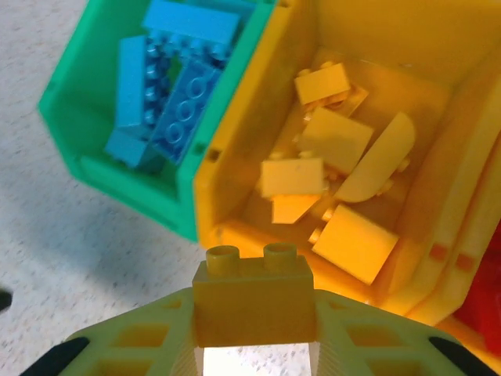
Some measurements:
How much is the distance from the yellow brick @ (352, 242) to the orange lego @ (326, 86) (centimetres)?
Answer:
Somewhere around 9.8 centimeters.
Tell me the width of the yellow brick @ (352, 242) in the real world. (in centimetres)
Answer:
Probably around 3.7 centimeters.
Need the orange lego @ (326, 86)'s length. (in centimetres)
Answer:
close to 3.2 centimeters
Grasp planning: width of the orange lego @ (326, 86) (centimetres)?
Answer:
I'd put it at 2.2 centimeters.
Could you estimate how far the green open-topped plastic bin @ (77, 102) is from the camera (centimetres)?
Answer:
About 20.5 centimeters from the camera.
